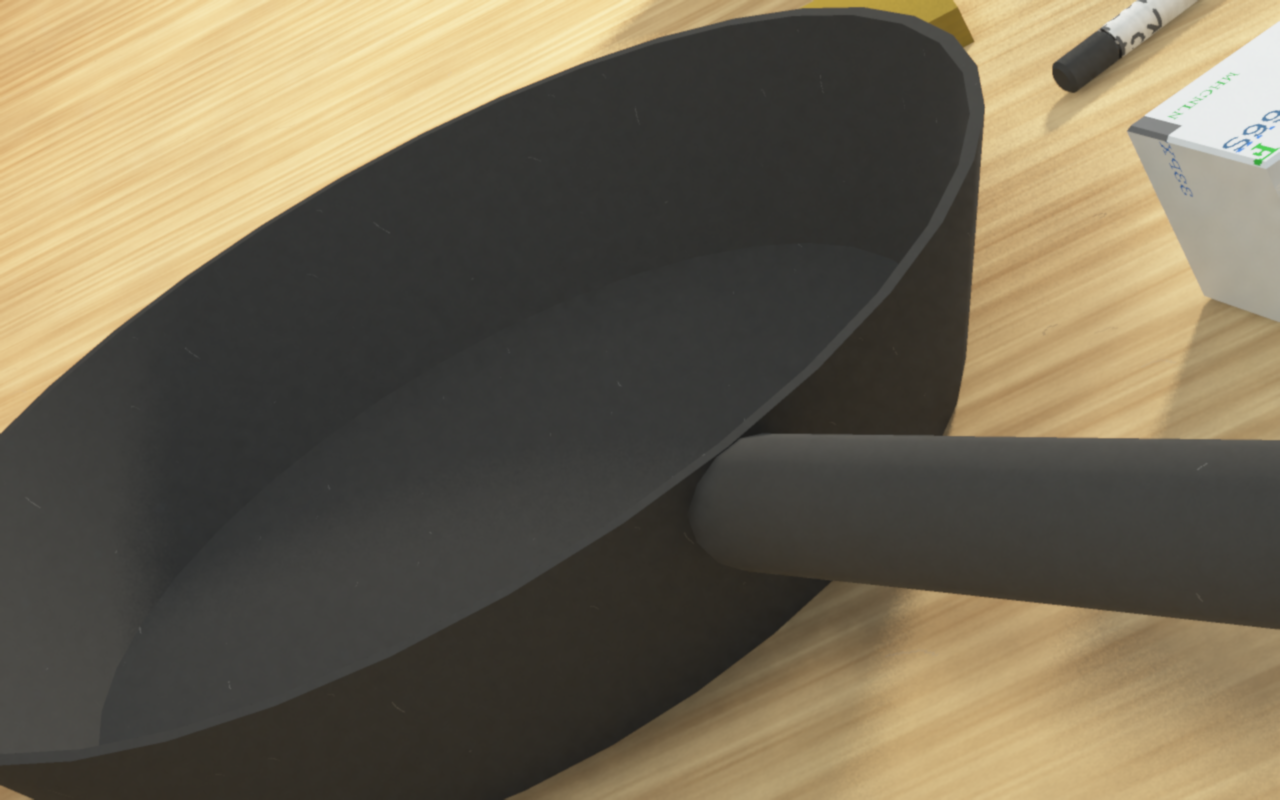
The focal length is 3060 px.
closer to camera (the pan at (539,409) vs pixel (870,680)): Pixel (870,680).
closer to camera (pixel (794,526) vs pixel (88,340)): Pixel (794,526).
closer to camera (pixel (668,468) vs pixel (361,280)): Pixel (668,468).
pixel (205,530) z distance from camera: 0.665 m.
viewer distance to pixel (685,444): 0.590 m.
